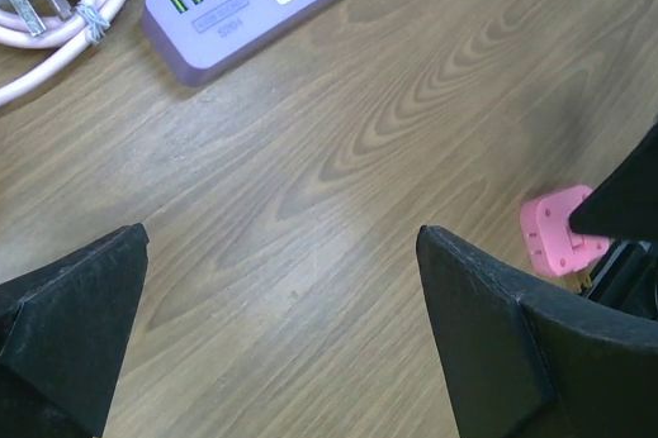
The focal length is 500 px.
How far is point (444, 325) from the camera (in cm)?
12.6
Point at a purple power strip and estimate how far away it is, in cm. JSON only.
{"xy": [214, 12], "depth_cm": 25.2}
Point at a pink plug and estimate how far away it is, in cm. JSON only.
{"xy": [561, 252], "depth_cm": 34.2}
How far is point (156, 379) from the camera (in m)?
0.245
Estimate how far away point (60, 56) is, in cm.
23.1
